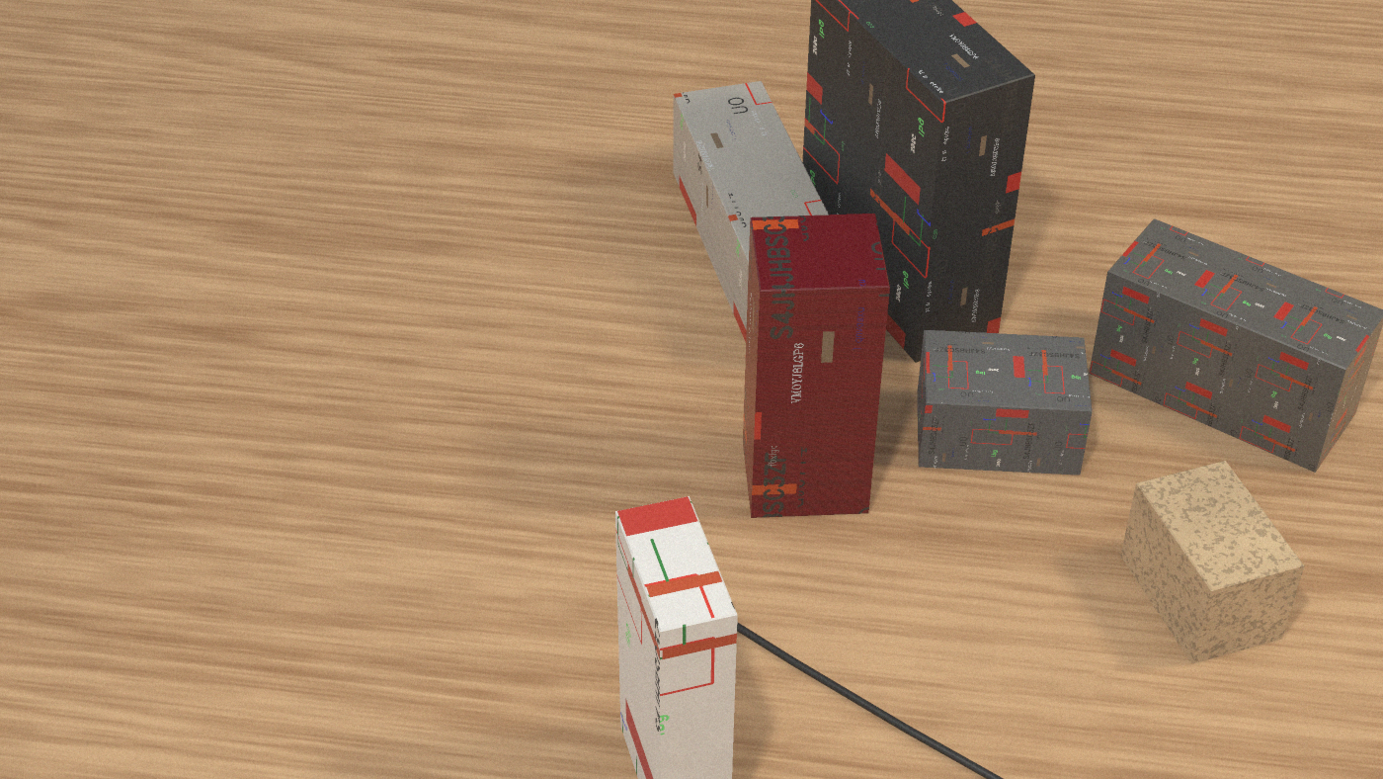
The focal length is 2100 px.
How much farther into the scene does point column 680, row 110 lie than point column 116, row 519? Don't use digits.
=> Twenty centimetres.
What depth does the camera see point column 446, row 605 at? Don't use digits.
=> One hundred twenty-two centimetres.
Estimate the true distance between the box located at column 1210, row 562 and point column 934, row 467. Don't use digits.
=> Twenty centimetres.
